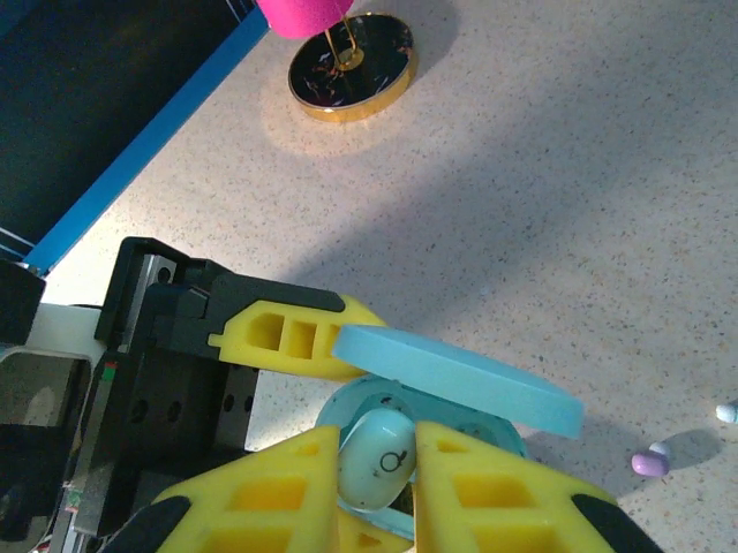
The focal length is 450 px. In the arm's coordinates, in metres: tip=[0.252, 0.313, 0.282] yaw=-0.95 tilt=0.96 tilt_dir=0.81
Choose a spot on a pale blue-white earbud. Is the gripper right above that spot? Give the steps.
Pale blue-white earbud: pixel (377, 452)
Where the gripper would land: (377, 448)
Error right in the picture: about 0.002 m
Error up in the picture: about -0.001 m
Picture right, in the arm's axes = (cos(yaw), sin(yaw)) = (cos(-0.95), sin(-0.95)) = (0.582, -0.813)
Picture up, in the arm's axes = (-sin(yaw), cos(yaw)) = (0.813, 0.582)
Move = error right * picture right + error up * picture up = 0.002 * (0.582, -0.813) + (-0.001) * (0.813, 0.582) = (0.000, -0.002) m
New position = tip + move = (0.252, 0.313) + (0.000, -0.002) = (0.252, 0.311) m
Length of the move = sqrt(0.000^2 + (-0.002)^2) = 0.002 m
Lined up (within 0.02 m)? 0.002 < 0.02, so yes
